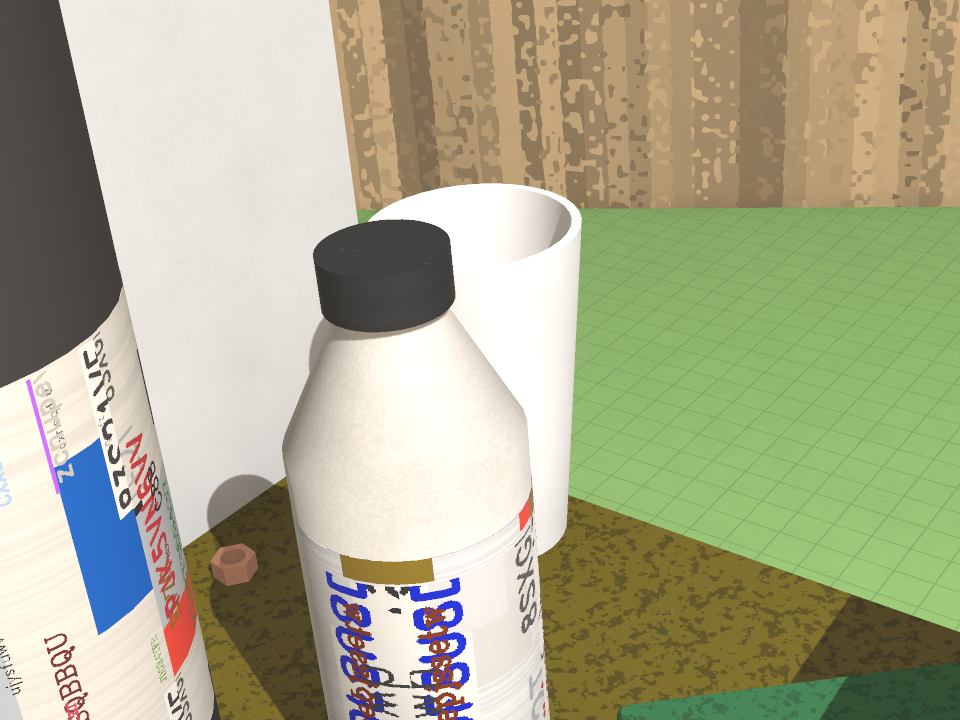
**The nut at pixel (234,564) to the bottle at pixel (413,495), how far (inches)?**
~6.8 in

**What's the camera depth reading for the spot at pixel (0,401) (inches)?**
~10.5 in

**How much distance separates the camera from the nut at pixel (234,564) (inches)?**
~18.1 in

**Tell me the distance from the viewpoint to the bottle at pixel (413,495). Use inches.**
~12.0 in

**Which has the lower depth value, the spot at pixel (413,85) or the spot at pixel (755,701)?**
the spot at pixel (755,701)

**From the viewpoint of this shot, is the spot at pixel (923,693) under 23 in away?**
yep

